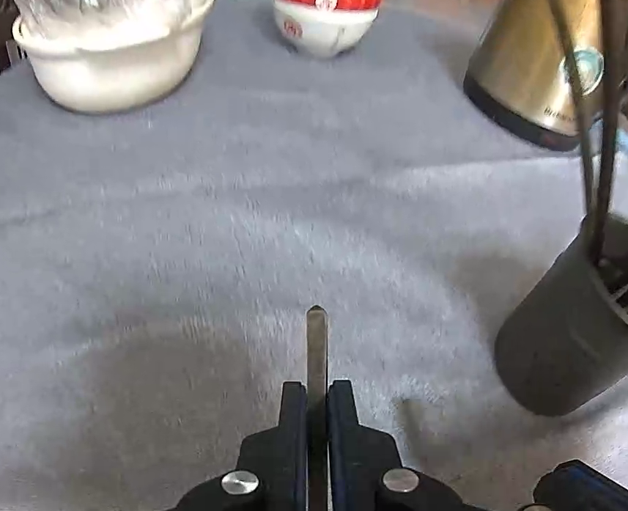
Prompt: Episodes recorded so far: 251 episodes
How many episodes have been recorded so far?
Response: 251 episodes

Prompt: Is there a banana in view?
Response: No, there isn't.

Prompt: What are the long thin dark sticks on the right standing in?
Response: The dark grey holder.

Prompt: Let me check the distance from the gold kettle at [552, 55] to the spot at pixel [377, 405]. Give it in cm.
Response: 35.5

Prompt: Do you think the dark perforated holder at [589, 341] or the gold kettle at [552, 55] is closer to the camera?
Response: dark perforated holder

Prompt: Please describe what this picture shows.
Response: A black gripper points across a grey cloth-covered surface that holds a white basin, a red and white bowl, a gold-coloured metal container and a dark holder with long thin sticks in it.

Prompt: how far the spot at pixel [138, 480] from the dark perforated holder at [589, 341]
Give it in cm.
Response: 22.2

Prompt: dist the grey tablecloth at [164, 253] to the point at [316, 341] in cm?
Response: 16.5

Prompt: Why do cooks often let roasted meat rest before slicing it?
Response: Resting helps the meat keep more of its juices when it is cut.

